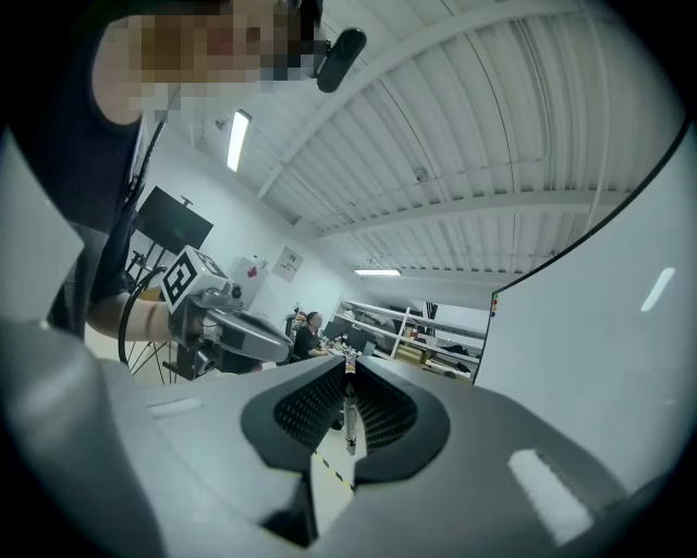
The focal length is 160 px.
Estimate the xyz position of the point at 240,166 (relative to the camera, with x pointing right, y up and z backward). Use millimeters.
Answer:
(-1958, 1960, -2254)

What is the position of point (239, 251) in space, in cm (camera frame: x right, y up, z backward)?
(-195.9, 46.0, -254.0)

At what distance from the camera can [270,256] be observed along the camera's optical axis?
2.893m

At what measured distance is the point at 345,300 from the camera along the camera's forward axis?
4.056 meters

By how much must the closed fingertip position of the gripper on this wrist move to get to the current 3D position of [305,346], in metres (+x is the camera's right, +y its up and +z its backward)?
(-0.589, -0.835, -1.903)

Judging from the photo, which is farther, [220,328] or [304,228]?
[304,228]

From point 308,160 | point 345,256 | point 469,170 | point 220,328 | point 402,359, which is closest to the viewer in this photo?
point 220,328

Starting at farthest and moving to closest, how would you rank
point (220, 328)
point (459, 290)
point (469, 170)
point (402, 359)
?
1. point (459, 290)
2. point (402, 359)
3. point (469, 170)
4. point (220, 328)

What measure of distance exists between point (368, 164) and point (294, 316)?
2.108 meters

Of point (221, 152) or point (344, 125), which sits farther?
point (221, 152)

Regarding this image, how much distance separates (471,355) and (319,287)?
9.992ft

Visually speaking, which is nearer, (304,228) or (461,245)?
(461,245)

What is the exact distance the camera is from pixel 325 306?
369.3 cm

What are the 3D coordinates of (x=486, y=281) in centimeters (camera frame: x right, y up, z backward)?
(218.6, -6.8, -224.4)

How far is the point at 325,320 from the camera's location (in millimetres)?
3704

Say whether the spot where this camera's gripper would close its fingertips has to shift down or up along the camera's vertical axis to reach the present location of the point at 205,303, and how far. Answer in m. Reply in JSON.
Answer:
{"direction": "up", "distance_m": 0.023}

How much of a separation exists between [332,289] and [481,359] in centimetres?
335.2

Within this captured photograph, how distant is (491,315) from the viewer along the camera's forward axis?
2.328 ft

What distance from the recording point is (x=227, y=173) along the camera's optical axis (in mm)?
2277

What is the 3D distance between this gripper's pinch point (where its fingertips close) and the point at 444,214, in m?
1.891

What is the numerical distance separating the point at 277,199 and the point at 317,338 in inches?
106.33

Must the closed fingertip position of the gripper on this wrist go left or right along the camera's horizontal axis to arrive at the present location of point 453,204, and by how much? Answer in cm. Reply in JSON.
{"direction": "right", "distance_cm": 108.8}

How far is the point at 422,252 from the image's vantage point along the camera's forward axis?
2671 mm

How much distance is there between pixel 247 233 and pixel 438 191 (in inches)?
118.09

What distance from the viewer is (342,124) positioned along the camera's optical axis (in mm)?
1258

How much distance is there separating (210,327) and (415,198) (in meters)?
2.096

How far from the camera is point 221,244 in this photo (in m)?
2.351
